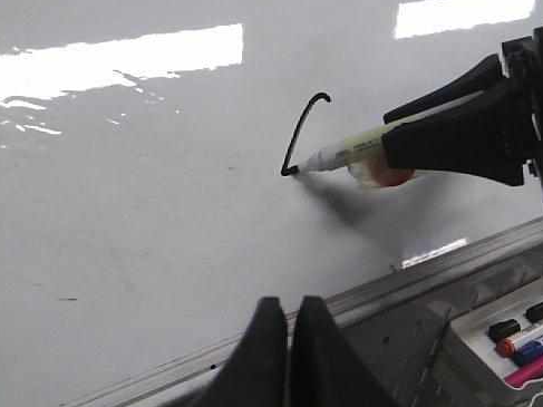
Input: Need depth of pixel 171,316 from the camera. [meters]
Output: 0.285 m
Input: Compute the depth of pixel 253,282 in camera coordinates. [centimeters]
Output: 31.0 cm
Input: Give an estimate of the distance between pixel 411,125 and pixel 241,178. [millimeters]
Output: 102 mm
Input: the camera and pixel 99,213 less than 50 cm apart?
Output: yes
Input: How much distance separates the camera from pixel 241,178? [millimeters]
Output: 323 mm
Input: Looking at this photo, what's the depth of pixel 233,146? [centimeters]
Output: 32.5 cm
